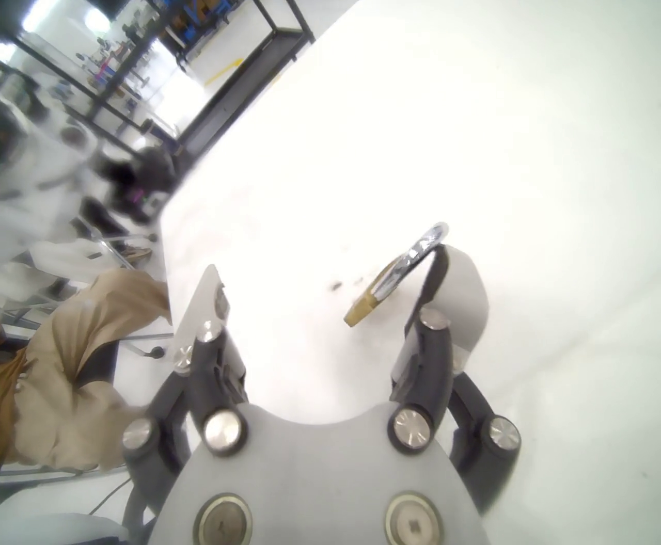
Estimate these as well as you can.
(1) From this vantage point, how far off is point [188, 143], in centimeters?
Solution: approximately 110.4 cm
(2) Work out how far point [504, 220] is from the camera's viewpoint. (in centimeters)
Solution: approximately 15.3 cm
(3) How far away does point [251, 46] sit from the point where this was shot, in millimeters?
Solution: approximately 2125 mm
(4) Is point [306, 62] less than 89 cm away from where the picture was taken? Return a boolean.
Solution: true
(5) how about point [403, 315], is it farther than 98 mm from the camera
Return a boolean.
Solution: true
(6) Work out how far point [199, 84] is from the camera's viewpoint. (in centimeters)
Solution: approximately 246.1 cm
